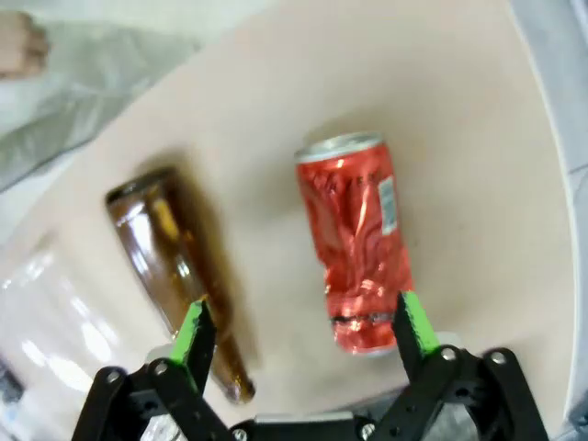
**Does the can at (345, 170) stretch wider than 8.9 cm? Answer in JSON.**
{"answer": false}

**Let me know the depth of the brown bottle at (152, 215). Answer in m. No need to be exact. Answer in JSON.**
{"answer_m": 0.18}

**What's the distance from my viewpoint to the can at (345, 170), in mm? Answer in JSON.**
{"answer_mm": 164}

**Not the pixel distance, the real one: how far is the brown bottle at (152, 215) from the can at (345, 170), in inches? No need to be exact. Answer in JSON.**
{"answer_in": 4}

